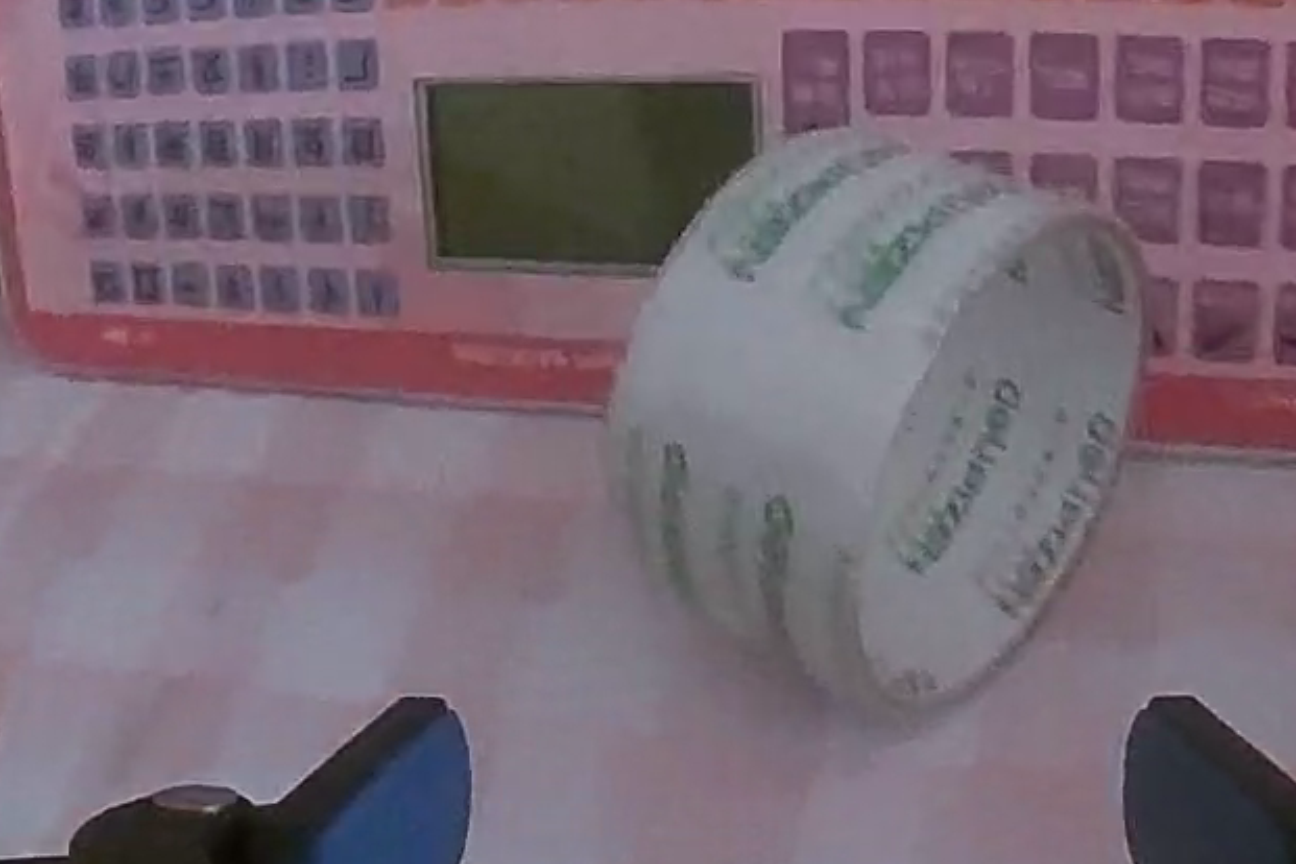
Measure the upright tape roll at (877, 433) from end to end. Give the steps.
True span ≈ 7.6 cm
Edges: (774, 666), (968, 164)
Span in the image = √((968 − 774)² + (666 − 164)²) = 538 px
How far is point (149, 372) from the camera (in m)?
0.334
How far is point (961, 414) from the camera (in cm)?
23.3
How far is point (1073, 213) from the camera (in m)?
0.218
